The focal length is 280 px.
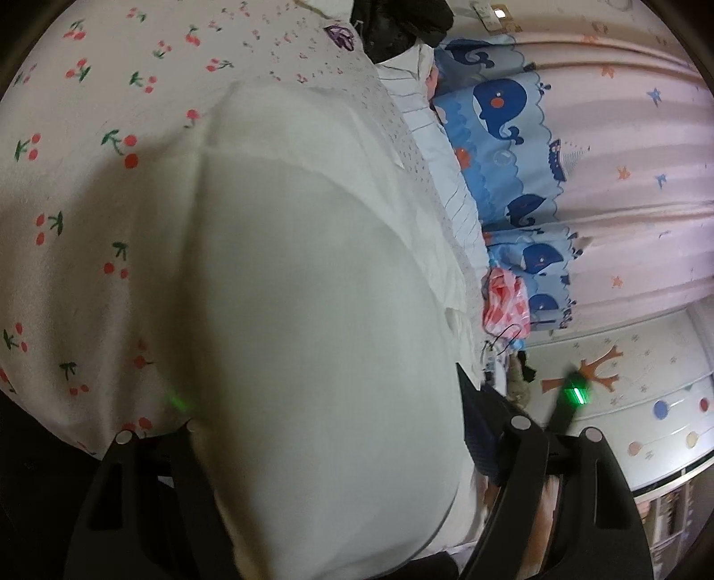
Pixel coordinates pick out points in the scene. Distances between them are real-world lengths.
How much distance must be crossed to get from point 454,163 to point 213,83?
97.6cm

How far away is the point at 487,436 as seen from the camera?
0.240 ft

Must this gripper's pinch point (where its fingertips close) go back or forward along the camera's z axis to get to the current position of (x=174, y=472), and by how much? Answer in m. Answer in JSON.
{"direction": "back", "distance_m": 0.082}

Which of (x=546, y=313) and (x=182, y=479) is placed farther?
(x=546, y=313)

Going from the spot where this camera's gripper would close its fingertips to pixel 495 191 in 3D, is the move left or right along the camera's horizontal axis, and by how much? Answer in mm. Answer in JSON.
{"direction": "right", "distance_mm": 603}

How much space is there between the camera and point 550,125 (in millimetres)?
731

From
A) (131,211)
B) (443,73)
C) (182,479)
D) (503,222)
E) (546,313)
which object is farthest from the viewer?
(546,313)

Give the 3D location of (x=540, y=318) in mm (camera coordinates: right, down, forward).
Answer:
(1133, 123, 1433)

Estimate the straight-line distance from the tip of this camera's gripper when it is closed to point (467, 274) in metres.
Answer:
0.73

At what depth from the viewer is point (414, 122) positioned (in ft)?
2.00

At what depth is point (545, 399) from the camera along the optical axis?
139.8 cm

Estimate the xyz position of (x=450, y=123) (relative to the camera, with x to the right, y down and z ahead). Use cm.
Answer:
(35.8, -67.5, 86.0)

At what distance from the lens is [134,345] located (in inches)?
2.75

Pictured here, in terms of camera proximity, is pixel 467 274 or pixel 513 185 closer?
pixel 467 274

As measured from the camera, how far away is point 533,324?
1501 millimetres

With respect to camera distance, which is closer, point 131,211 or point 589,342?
point 131,211

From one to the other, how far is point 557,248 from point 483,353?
0.63m

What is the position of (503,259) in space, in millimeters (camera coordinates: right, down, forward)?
(658, -177, 1112)

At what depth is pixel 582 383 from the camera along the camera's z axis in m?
0.19

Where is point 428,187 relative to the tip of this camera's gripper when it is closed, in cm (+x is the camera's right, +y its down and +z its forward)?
(17.1, -30.3, 48.3)

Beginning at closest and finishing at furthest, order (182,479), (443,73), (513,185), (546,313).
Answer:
1. (182,479)
2. (443,73)
3. (513,185)
4. (546,313)

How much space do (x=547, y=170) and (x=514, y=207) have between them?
250 millimetres

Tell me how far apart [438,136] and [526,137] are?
1.439 feet

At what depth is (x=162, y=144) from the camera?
80 millimetres

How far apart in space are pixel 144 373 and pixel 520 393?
4.154ft

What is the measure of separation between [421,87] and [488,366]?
1.04 m

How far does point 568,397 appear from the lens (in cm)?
19.6
